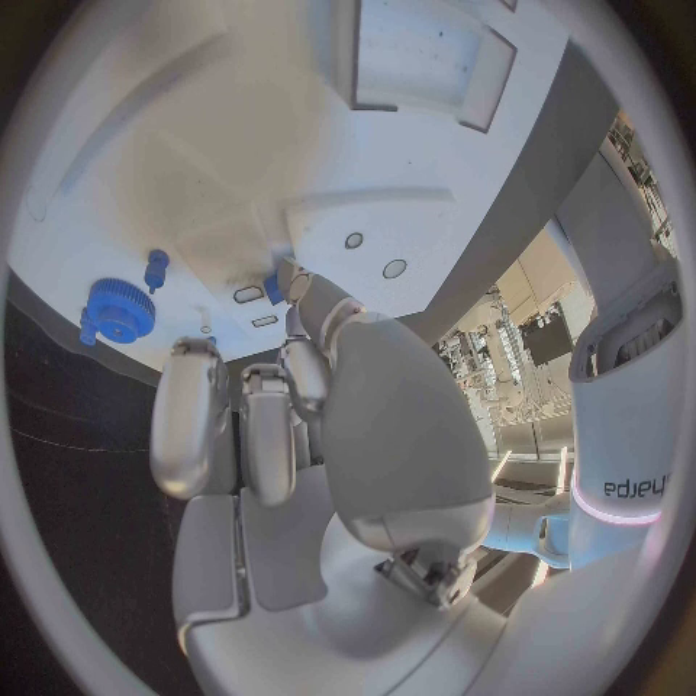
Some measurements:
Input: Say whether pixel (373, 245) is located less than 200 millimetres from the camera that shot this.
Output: Yes
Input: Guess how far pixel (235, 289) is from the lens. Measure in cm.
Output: I'd say 12.9 centimetres.
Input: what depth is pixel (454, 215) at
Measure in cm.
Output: Pixel (454, 215) sits about 12.3 centimetres away.
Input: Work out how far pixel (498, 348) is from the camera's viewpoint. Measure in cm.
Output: 215.0 centimetres.
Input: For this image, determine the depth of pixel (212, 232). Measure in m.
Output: That's 0.087 metres.
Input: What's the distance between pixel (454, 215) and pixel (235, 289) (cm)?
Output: I'd say 17.2 centimetres.
